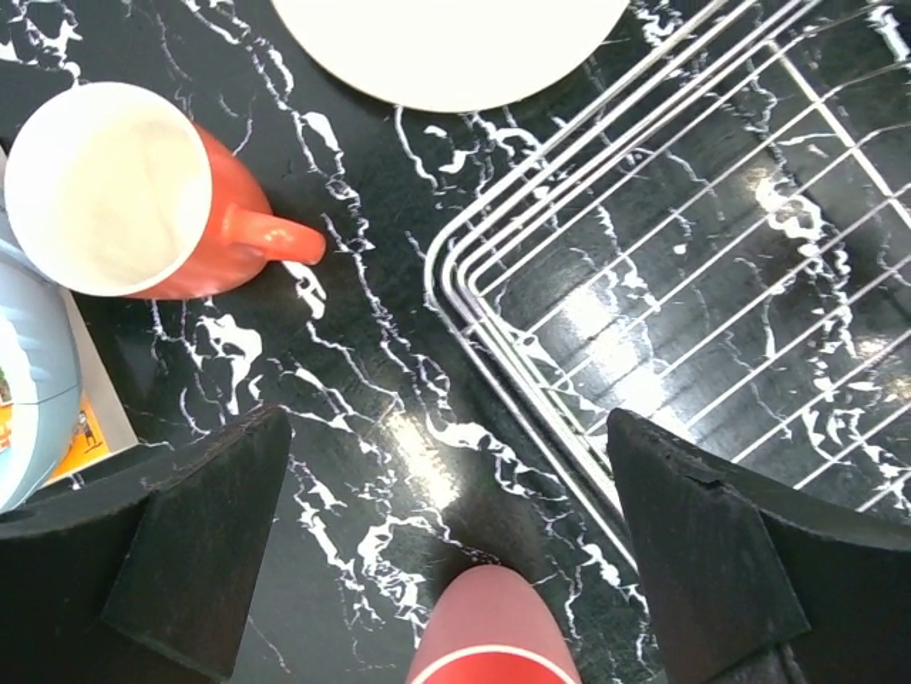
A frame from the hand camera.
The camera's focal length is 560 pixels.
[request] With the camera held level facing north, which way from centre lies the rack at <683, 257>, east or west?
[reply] east
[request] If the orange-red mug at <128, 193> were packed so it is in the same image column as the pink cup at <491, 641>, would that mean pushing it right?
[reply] yes
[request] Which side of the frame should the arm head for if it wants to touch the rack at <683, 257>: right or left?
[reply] right
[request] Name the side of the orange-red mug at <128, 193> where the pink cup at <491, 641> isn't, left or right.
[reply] left
